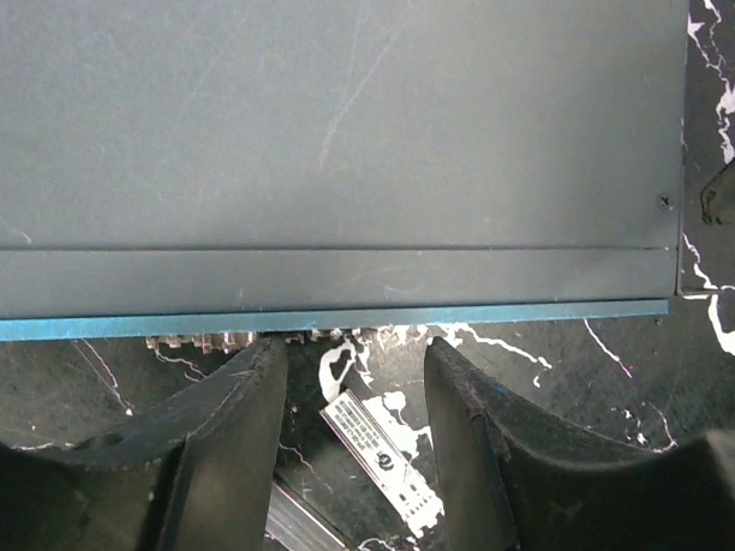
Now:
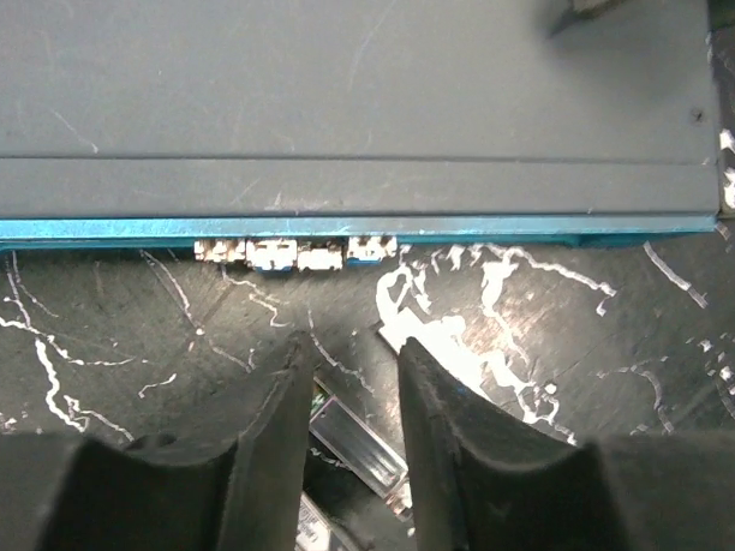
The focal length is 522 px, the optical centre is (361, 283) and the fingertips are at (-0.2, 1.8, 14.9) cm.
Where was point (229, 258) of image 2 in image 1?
[174, 343]
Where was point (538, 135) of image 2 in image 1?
[512, 222]
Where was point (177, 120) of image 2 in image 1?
[125, 205]
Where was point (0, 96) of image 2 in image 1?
out of view
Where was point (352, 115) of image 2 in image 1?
[322, 201]
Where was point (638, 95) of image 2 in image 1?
[610, 181]
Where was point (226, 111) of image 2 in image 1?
[182, 195]
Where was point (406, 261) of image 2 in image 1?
[351, 336]
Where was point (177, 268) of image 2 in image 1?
[105, 347]
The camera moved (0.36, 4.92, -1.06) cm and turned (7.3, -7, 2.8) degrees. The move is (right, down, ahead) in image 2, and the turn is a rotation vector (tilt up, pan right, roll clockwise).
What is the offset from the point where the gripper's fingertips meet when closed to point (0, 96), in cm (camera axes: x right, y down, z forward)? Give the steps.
Same point in image 1: out of view, so can't triangulate
Depth by eye ≈ 13.2 cm
Right of the camera ≈ -9.3 cm
Down from the camera ≈ -4.8 cm
Offset = (right, down, depth) − fingertips = (-9.3, -4.8, 13.2) − (-0.2, 1.8, 14.9) = (-9.1, -6.6, -1.7) cm
If I closed now, would that point be between the fingertips? no
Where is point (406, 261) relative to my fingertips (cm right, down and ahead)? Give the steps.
Same point in image 1: (351, 336)
Lens distortion: small
With the camera's turn undone = (351, 336) rotated by (-7.3, 7, -2.8) degrees = (420, 404)
Disparity in y = 404 − 261 = 143 px
Pixels from centre = 404 − 283 = 121 px
Depth = (focal length × move down − pixels from centre × move ahead) ÷ disparity = (522 × 4.92 − 121 × (-1.06)) ÷ 143 = (2568.24 − (-128.26)) ÷ 143 = 2696.5 ÷ 143 = 18.9 cm
Right of the camera = (x − centre x) × depth ÷ focal length = (406 − 361) × 18.9 ÷ 522 = 1.6 cm
Down from the camera = (y − centre y) × depth ÷ focal length = (261 − 283) × 18.9 ÷ 522 = -0.8 cm
Offset = (right, down, depth) − fingertips = (1.6, -0.8, 18.9) − (-0.2, 1.8, 14.9) = (1.8, -2.6, 4.0) cm
If I closed now, would that point be between the fingertips? no
